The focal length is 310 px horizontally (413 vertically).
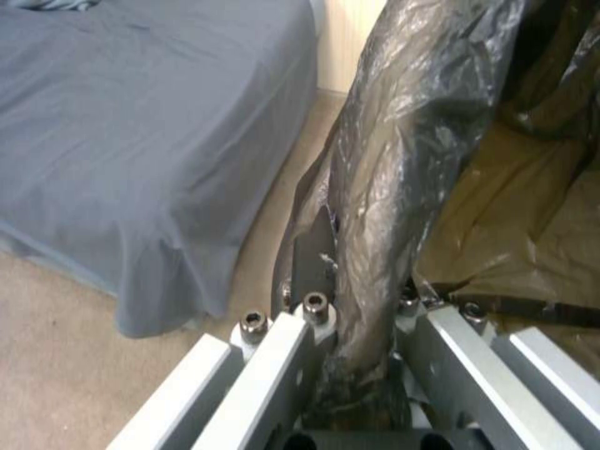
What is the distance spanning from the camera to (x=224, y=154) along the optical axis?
1.568ft

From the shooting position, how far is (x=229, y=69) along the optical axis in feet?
1.85

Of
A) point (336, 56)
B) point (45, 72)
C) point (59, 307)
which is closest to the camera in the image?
point (45, 72)

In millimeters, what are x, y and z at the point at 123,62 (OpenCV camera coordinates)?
(-345, -247, 597)

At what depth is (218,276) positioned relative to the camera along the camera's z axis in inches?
18.74

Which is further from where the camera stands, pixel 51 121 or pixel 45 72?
pixel 45 72

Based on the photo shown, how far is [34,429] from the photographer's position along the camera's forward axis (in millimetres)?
525

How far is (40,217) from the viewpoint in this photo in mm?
409

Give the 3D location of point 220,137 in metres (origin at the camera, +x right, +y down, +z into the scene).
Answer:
(-0.122, -0.107, 0.475)

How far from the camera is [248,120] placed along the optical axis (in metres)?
0.53

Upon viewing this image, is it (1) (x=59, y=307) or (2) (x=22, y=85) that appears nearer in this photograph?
(2) (x=22, y=85)

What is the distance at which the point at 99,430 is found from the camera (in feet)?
1.70

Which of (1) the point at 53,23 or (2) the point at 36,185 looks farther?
(1) the point at 53,23

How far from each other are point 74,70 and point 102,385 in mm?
446

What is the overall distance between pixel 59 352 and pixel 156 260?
380 mm

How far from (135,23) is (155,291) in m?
0.56

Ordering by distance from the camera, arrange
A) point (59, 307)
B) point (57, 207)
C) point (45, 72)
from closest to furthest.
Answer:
point (57, 207), point (45, 72), point (59, 307)

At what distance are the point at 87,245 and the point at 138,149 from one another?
4.65 inches

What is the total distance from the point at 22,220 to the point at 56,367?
0.911 ft

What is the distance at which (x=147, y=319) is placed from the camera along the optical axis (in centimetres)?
43.2

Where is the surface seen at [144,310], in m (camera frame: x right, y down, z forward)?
(-0.215, 0.084, 0.423)

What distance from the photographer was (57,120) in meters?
0.48

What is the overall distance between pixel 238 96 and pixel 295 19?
295 millimetres
